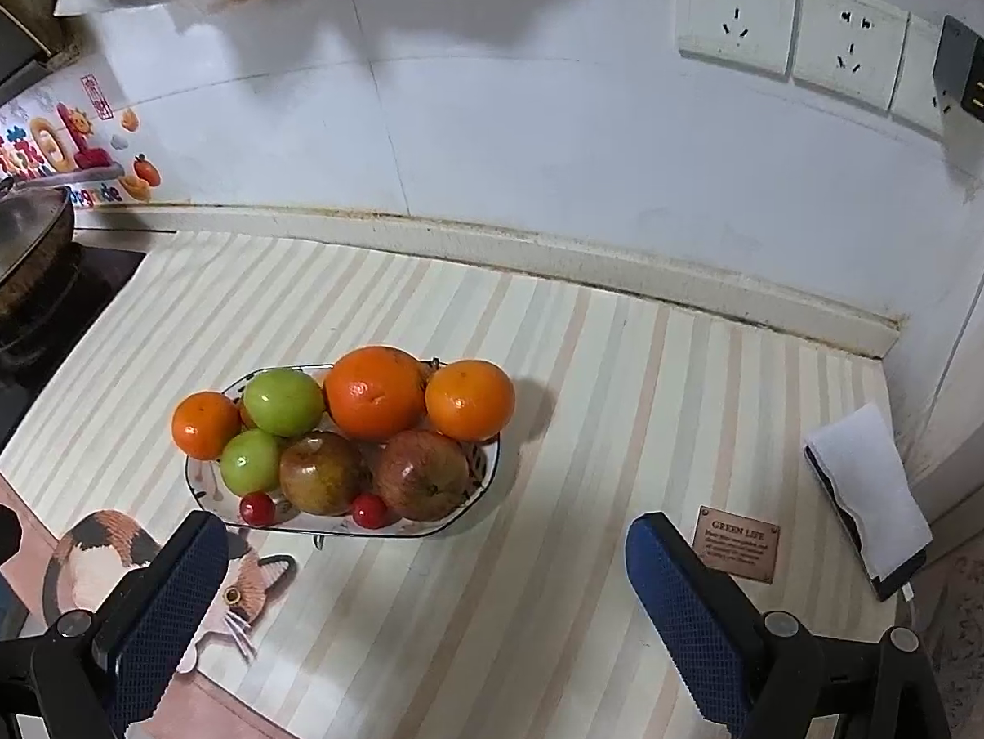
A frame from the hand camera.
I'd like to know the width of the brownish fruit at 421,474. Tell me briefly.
Width-wise, the brownish fruit at 421,474 comes in at 0.065 m.
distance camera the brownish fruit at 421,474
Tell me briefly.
The brownish fruit at 421,474 lies at roughly 0.335 m from the camera.
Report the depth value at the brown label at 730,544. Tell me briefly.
The camera is separated from the brown label at 730,544 by 0.319 m.
